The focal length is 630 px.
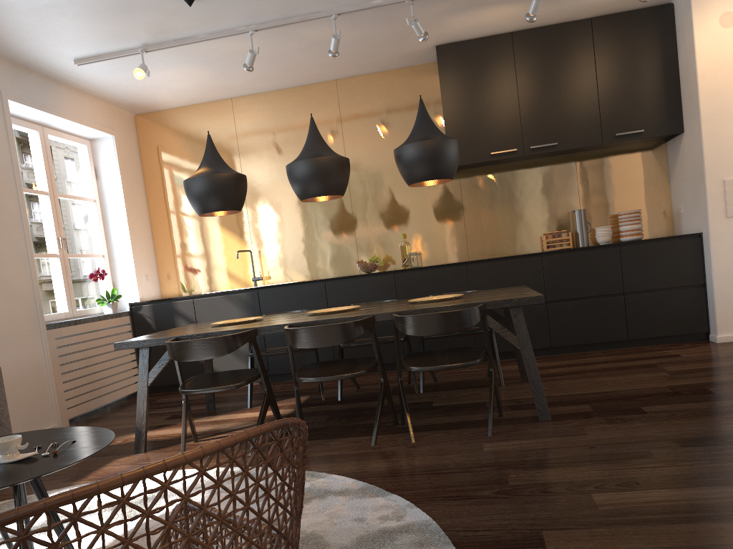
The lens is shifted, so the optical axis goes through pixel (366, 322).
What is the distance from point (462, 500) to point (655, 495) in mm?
691

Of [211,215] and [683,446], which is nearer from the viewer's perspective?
[683,446]

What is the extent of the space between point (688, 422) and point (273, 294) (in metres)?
3.66

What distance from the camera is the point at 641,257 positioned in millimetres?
5210

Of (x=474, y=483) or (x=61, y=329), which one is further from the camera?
(x=61, y=329)

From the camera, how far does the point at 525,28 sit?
5375mm

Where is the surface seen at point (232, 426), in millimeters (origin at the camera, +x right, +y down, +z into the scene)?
(-896, 698, 4225)

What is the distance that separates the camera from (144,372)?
12.5 feet

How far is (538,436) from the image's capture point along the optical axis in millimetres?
3147

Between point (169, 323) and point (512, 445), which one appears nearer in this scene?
point (512, 445)

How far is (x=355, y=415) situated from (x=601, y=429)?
61.7 inches

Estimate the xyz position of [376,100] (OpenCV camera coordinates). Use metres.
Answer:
(0.10, -2.14, 6.10)

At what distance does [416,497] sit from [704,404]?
1.81 m

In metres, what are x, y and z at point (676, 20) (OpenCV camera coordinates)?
(2.53, -2.46, 5.16)

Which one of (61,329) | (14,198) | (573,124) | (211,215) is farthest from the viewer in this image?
(573,124)

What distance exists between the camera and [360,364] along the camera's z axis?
3558 millimetres

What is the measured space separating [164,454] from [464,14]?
390cm

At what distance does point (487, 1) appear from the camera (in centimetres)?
471

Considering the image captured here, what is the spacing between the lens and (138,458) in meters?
3.69

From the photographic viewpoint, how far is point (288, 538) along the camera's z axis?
3.47 feet

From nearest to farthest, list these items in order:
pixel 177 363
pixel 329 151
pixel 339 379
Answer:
pixel 339 379 → pixel 177 363 → pixel 329 151

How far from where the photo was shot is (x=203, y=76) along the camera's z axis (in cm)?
559

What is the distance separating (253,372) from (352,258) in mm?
2772
